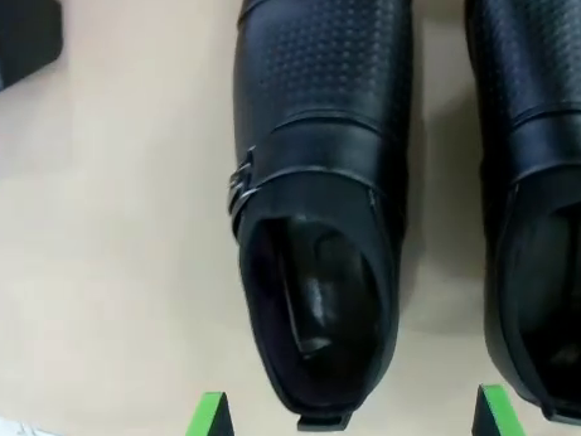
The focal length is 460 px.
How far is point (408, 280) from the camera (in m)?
0.276
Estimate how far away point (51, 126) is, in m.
0.261
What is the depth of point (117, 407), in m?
0.361
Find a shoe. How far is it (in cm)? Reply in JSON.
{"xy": [325, 44], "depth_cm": 17.5}
